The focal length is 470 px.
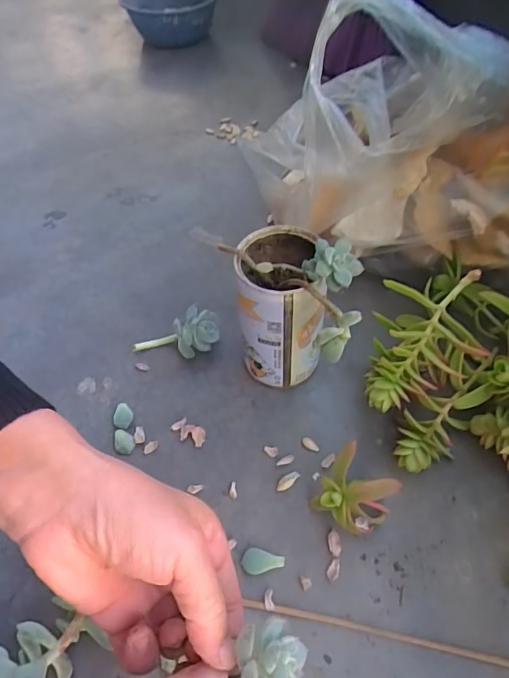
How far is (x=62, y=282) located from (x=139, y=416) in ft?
0.600

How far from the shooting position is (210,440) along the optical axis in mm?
375

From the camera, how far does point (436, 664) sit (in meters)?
0.280

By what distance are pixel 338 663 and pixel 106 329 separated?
1.054ft

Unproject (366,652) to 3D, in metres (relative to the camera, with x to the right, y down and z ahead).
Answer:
(0.068, 0.189, 0.286)

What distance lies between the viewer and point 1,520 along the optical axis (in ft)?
0.699

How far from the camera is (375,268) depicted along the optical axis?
0.453m

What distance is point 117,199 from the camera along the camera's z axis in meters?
0.555

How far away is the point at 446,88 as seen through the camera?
32.9 cm

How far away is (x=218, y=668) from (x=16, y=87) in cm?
84.9

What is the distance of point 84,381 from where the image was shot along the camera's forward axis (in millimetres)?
411

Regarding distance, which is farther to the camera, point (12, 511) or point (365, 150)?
point (365, 150)

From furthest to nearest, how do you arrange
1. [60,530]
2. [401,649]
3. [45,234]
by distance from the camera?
1. [45,234]
2. [401,649]
3. [60,530]

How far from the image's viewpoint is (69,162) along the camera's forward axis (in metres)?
0.617

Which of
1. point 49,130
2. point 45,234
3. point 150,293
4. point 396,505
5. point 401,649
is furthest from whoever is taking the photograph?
point 49,130

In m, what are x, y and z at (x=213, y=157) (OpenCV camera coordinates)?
(-0.052, -0.232, 0.605)

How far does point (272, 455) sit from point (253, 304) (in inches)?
4.77

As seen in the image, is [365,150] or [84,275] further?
[84,275]

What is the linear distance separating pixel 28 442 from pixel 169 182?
43.2 cm

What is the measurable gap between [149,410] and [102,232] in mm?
239

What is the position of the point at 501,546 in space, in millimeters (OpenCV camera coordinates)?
(166, 140, 319)

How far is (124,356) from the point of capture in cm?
42.5

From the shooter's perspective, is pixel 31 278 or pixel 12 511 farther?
pixel 31 278
